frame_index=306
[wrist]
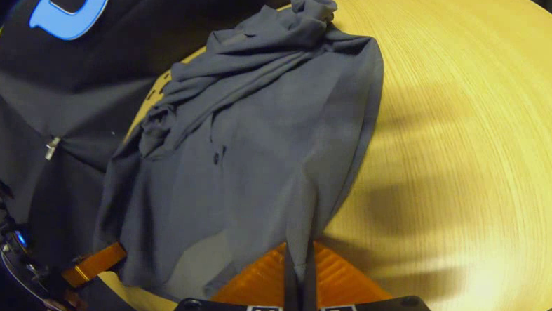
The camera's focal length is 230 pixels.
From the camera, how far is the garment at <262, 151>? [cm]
23.1cm
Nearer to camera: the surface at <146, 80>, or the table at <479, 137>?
the table at <479, 137>
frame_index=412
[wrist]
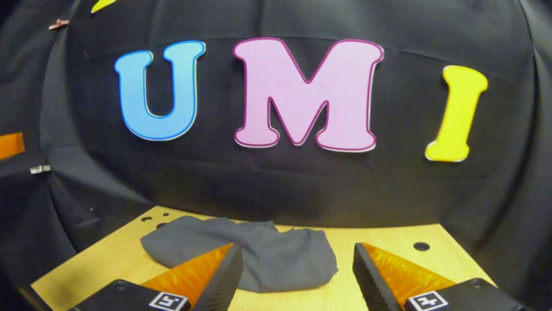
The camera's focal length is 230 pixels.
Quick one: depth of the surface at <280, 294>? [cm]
40.4cm
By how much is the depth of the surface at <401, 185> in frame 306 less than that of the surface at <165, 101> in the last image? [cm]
45.2cm
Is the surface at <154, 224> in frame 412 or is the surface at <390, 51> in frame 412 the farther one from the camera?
the surface at <154, 224> in frame 412
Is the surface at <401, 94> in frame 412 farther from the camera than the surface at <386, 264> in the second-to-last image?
yep
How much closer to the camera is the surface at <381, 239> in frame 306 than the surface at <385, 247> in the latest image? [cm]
42.0cm
